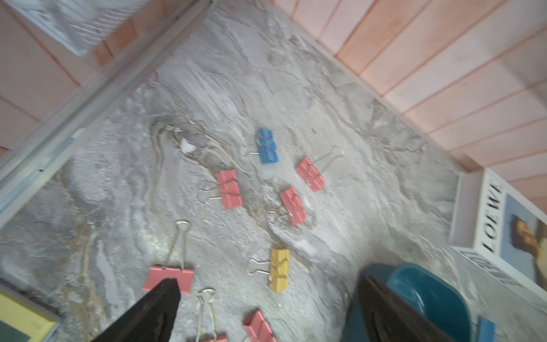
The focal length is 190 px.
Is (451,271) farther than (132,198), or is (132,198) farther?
(451,271)

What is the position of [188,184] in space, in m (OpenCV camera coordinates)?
(-0.111, 0.013, 0.267)

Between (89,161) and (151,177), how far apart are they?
7.2cm

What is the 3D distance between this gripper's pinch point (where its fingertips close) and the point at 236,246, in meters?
0.184

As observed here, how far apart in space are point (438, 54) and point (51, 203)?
0.602 metres

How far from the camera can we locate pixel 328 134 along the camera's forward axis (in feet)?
1.143

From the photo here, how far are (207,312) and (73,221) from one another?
18.9 cm

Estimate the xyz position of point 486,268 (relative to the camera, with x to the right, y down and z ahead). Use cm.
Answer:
(42.5, 16.9, 37.2)

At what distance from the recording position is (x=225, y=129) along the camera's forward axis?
29.7cm

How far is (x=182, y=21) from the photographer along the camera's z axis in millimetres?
316

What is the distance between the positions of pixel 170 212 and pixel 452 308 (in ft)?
1.436

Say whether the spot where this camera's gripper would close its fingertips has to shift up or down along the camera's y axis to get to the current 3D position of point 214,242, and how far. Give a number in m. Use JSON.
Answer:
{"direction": "down", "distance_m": 0.036}

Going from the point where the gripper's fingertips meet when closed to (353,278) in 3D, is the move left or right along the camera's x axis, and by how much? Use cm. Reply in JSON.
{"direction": "right", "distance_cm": 13.6}

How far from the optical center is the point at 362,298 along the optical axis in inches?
3.55

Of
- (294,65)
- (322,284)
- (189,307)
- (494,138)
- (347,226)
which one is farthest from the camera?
(494,138)

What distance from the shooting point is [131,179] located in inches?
9.79

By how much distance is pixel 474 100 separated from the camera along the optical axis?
355 millimetres

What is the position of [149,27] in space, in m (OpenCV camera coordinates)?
(-0.199, -0.232, 0.322)

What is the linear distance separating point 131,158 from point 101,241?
0.099 m

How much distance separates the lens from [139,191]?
24.9 cm

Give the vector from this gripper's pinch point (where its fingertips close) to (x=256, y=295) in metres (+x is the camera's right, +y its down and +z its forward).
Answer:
(-0.016, 0.104, 0.168)

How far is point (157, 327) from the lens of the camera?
0.254 feet

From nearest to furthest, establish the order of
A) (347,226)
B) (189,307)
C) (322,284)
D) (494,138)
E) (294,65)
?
1. (189,307)
2. (322,284)
3. (347,226)
4. (294,65)
5. (494,138)

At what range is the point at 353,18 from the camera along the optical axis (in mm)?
351

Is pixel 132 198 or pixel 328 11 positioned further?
pixel 328 11

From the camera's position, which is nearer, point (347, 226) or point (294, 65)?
point (347, 226)

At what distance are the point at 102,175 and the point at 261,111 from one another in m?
0.234
